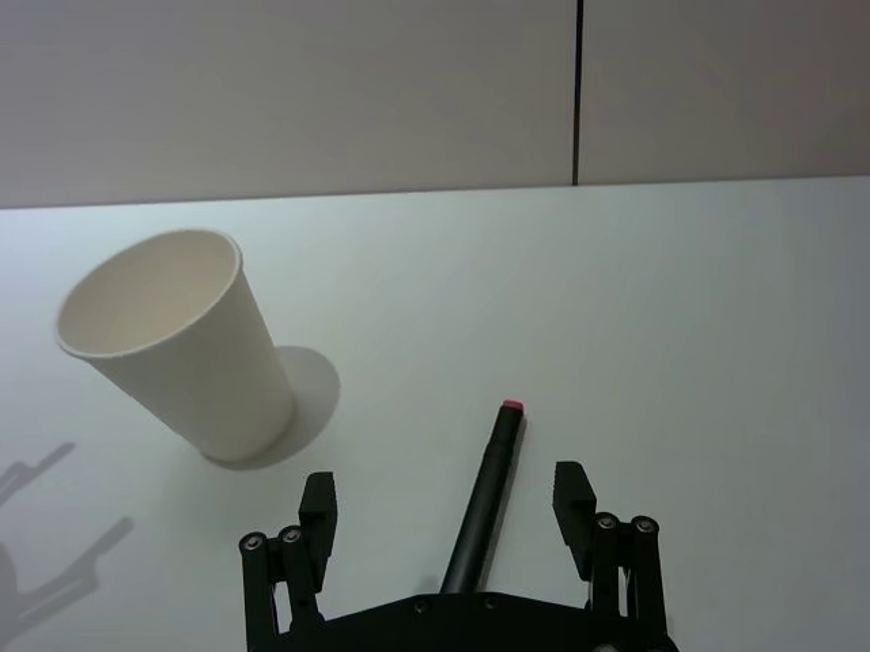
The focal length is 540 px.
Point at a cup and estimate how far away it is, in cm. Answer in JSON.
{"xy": [182, 340], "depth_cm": 23.4}
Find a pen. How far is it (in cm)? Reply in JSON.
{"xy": [485, 496], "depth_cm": 26.6}
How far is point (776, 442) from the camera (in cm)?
28.0
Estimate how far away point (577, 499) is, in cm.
14.8
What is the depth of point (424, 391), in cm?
33.6
